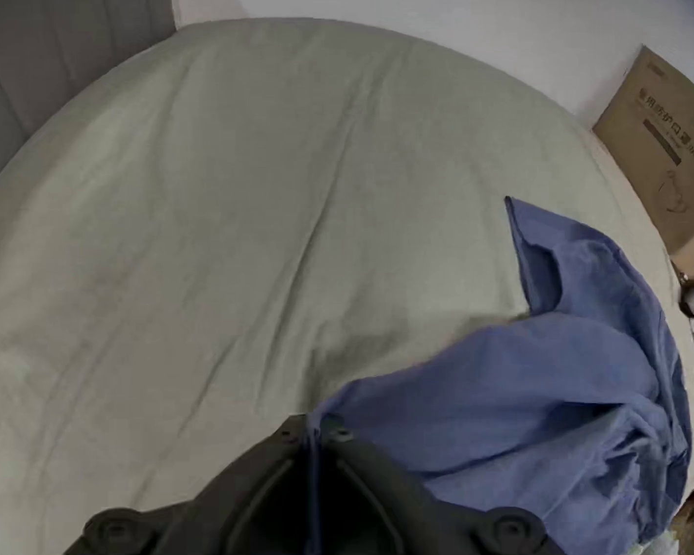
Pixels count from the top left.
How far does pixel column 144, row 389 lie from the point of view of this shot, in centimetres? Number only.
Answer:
11.6
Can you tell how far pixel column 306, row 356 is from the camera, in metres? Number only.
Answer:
0.145
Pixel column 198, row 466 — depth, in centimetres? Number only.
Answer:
10.4
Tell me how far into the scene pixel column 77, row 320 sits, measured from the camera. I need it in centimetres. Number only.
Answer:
12.3
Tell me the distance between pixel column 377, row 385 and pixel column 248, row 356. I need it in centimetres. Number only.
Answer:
7.2
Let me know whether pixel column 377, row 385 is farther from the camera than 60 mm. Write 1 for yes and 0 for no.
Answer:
1
